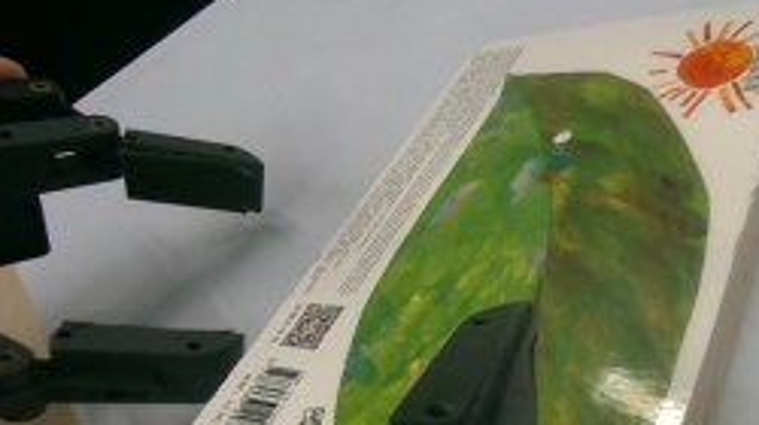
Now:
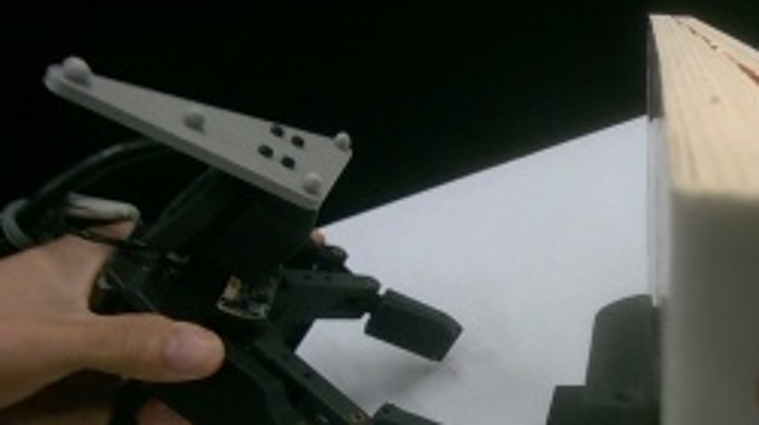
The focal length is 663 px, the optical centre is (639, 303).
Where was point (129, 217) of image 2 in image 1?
out of view
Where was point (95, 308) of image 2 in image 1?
out of view
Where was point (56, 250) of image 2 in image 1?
out of view
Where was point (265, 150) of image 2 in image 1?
out of view
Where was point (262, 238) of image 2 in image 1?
out of view
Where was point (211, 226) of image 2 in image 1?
out of view
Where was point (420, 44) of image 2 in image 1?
out of view
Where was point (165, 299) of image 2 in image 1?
out of view
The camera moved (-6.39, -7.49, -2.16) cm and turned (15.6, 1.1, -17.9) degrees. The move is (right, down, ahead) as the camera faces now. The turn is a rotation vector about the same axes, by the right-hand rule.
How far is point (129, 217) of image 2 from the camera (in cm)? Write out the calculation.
In image 1: out of view, so can't triangulate
Depth by eye ~ 23.2 cm
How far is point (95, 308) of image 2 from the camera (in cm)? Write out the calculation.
In image 1: out of view, so can't triangulate
Depth by eye ~ 21.0 cm
